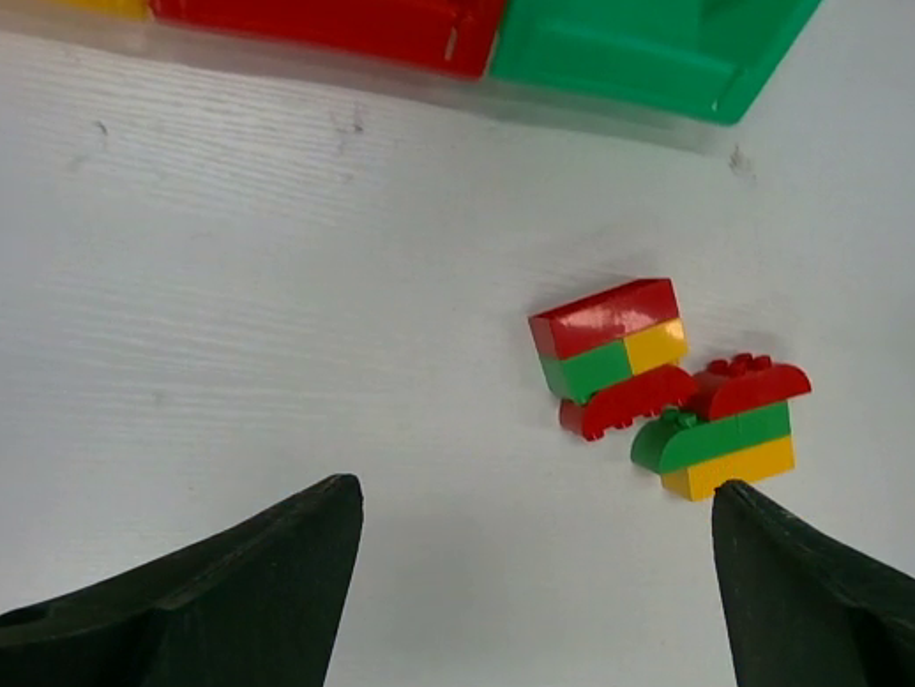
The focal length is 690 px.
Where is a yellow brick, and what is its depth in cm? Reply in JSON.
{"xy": [758, 463], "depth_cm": 35.4}
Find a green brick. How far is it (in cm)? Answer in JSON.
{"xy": [573, 377], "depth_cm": 31.2}
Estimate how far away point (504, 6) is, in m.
0.254
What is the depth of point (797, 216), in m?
0.375
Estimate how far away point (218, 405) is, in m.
0.292
